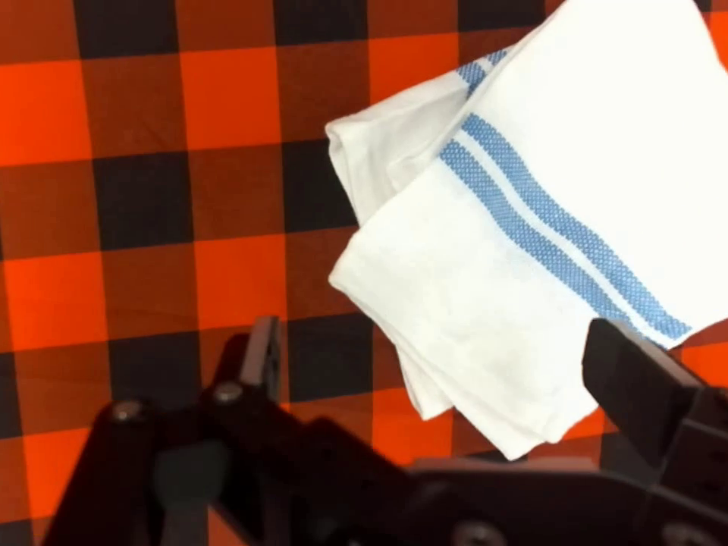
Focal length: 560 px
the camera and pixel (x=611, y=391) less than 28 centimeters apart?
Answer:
yes
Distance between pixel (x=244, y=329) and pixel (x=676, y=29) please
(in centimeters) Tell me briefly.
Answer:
The straight-line distance between pixel (x=244, y=329) and pixel (x=676, y=29) is 23.5 centimeters.
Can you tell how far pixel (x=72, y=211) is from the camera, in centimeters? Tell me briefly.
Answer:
From the lens, pixel (x=72, y=211) is about 23.2 centimeters away.
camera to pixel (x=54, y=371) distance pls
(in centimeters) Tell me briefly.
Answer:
The estimated depth of pixel (x=54, y=371) from the camera is 24.1 centimeters.
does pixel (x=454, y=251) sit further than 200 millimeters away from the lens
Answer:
yes
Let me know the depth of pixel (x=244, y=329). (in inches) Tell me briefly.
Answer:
Seen from the camera, pixel (x=244, y=329) lies at a depth of 10.0 inches.
